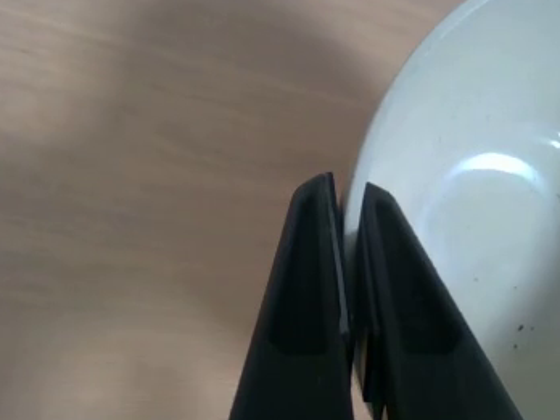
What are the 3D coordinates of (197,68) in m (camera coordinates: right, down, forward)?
(-0.031, -0.054, 0.203)

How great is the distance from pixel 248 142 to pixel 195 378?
3.46 inches

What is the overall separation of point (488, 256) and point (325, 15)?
0.139 m

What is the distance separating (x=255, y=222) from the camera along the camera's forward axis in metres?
0.185

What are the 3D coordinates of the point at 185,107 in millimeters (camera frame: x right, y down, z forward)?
(-34, -37, 194)

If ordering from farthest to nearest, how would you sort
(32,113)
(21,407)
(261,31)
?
(261,31), (32,113), (21,407)

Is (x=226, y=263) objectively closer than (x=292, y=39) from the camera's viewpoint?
Yes

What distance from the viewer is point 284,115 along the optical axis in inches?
8.30

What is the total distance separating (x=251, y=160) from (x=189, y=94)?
34 mm

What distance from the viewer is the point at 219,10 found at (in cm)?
22.1

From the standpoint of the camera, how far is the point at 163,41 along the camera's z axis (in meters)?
0.202

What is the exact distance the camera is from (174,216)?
173 millimetres

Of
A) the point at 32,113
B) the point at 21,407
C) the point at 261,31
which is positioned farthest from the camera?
the point at 261,31

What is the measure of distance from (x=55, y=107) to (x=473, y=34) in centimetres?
12.8

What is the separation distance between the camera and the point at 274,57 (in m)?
0.222

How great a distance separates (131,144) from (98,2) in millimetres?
60

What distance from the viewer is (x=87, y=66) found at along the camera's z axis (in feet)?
0.604

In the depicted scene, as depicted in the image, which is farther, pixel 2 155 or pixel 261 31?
pixel 261 31

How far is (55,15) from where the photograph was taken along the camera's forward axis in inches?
7.38

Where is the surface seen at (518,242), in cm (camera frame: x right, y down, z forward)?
(8.0, 1.1, 17.4)

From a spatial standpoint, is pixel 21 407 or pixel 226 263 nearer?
pixel 21 407

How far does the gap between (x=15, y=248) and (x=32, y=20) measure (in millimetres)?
83

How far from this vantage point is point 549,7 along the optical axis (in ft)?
0.435
